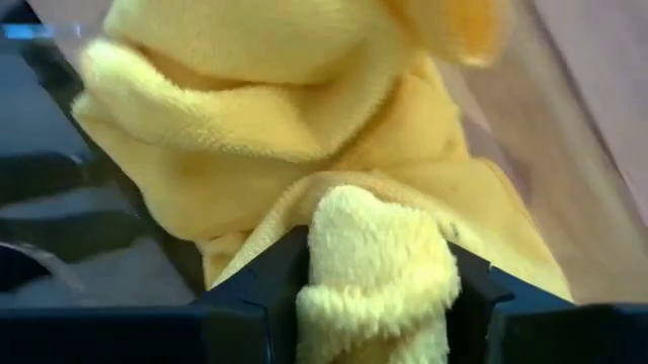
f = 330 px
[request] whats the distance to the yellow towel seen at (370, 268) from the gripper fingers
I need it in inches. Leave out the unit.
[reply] 1.4
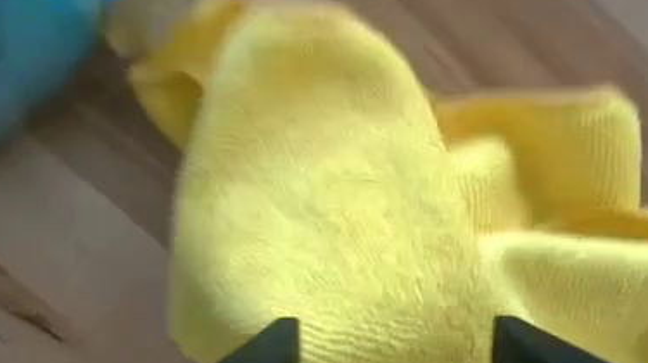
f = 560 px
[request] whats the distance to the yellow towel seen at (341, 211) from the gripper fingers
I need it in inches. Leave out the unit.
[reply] 1.8
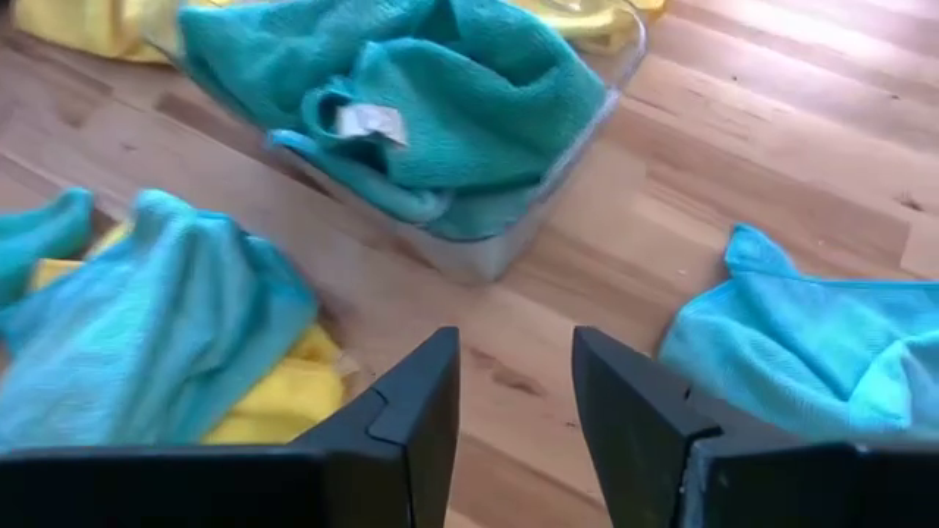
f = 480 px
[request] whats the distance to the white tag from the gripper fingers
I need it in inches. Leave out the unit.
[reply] 6.3
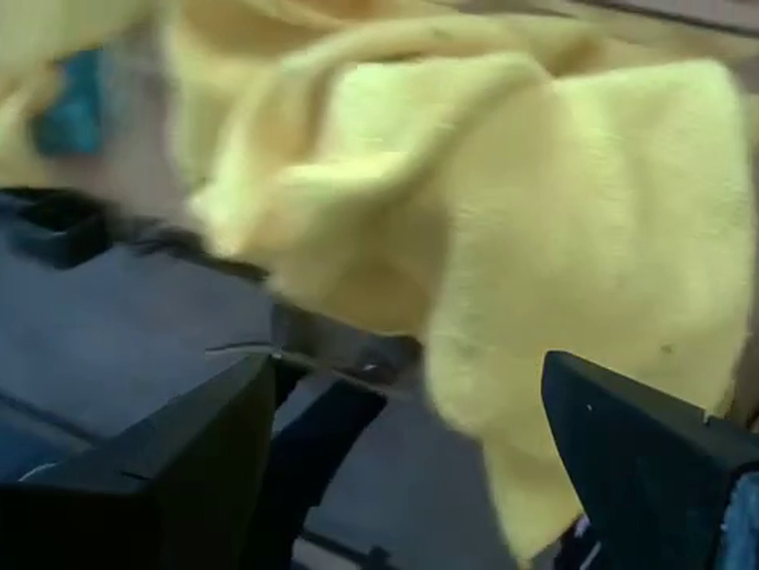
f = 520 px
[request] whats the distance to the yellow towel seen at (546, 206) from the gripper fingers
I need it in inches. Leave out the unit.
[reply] 3.0
